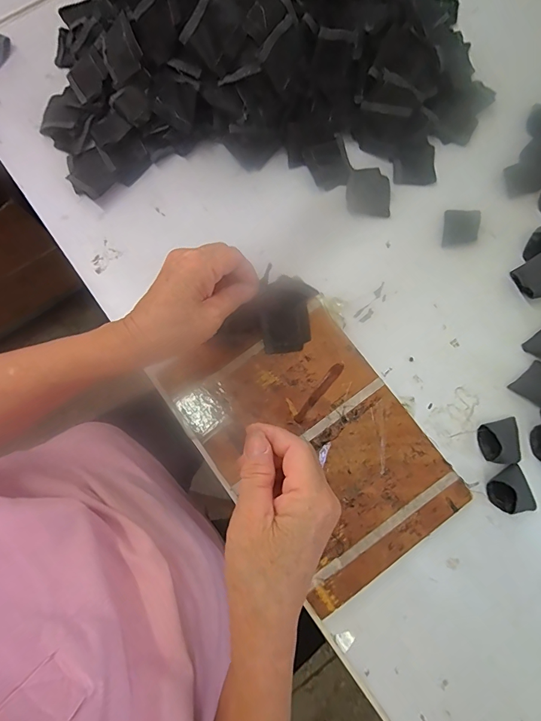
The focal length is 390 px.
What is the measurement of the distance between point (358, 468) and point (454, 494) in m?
0.09

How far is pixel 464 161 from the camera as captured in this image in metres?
0.45

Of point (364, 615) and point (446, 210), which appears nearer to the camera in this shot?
point (364, 615)

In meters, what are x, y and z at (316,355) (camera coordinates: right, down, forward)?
(0.046, -0.005, 0.390)

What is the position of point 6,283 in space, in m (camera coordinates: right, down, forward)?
(-0.616, -0.181, 0.911)

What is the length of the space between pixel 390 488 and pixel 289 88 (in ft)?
1.31

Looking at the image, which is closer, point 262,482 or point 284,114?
point 262,482

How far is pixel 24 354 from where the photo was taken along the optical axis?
0.28 meters

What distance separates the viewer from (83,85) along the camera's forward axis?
17.54 inches

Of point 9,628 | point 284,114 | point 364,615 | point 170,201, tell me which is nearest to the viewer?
point 9,628

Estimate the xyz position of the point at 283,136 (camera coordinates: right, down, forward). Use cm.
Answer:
(1.4, -23.9, 41.7)

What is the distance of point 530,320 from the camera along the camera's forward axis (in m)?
0.41

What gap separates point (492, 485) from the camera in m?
0.37

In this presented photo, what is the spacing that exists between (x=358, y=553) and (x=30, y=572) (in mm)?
258

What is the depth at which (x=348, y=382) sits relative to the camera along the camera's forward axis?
0.38m

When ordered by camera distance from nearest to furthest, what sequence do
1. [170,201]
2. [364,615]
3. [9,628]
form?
[9,628] → [364,615] → [170,201]

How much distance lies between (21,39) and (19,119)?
120 millimetres

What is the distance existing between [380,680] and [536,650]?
0.14m

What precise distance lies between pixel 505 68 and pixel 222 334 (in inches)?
18.51

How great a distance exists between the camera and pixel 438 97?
44.6 centimetres

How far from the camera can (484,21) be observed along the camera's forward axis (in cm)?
48.6

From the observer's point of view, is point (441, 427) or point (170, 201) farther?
point (170, 201)

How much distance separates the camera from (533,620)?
1.161 feet
